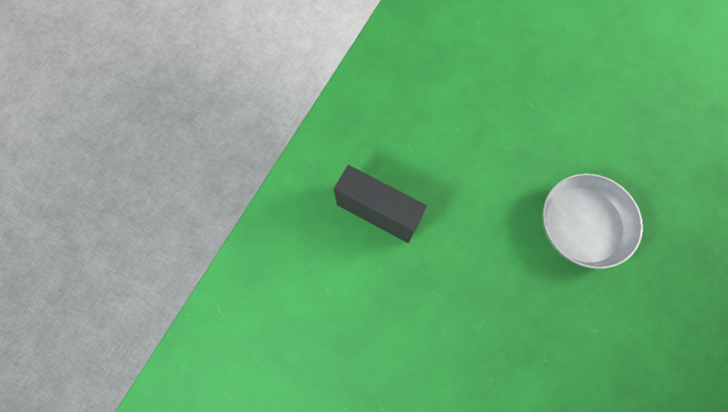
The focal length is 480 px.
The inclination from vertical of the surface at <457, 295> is 90°.
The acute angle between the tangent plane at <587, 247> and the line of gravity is 90°.
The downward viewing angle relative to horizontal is 73°.
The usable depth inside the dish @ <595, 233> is 0.9 in.
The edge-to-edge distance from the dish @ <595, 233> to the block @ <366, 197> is 5.8 in.
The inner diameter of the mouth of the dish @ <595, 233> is 4.6 in.
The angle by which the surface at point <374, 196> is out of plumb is 90°.
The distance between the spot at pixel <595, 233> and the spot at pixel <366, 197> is 11.7 in.
